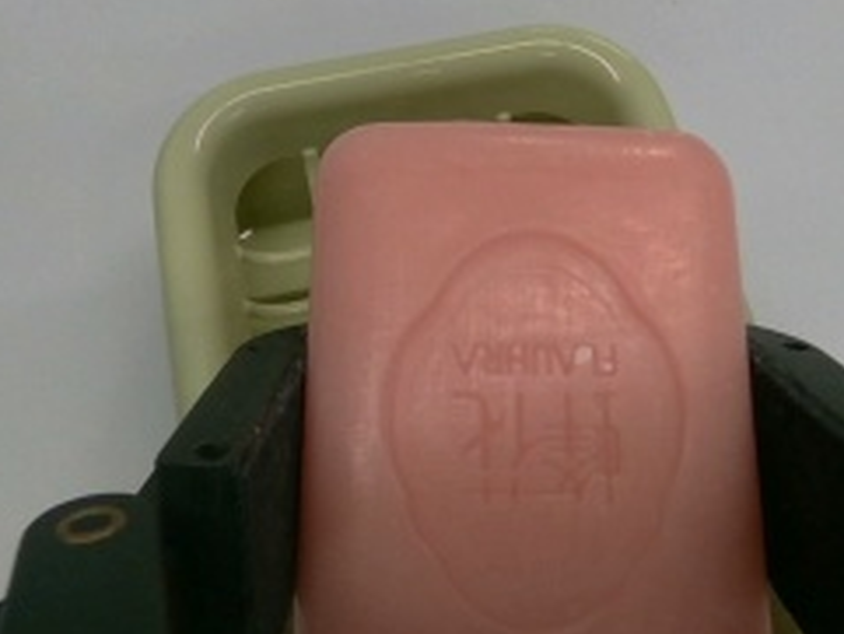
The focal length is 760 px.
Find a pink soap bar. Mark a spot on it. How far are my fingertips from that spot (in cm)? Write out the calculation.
Where the fingertips would meet: at (502, 387), depth ≈ 11.4 cm
Pink soap bar: at (534, 607), depth ≈ 7.2 cm
Ahead = object depth − fingertip depth = 7.2 − 11.4 = -4.2 cm
Right of the fingertips ≈ 0.0 cm
Down from the fingertips ≈ 1.8 cm
Distance = √(ahead² + right² + down²) = √((-4.2)² + 0.0² + 1.8²) = 4.6 cm
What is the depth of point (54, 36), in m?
0.164
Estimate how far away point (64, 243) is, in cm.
14.9
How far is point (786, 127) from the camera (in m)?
0.162
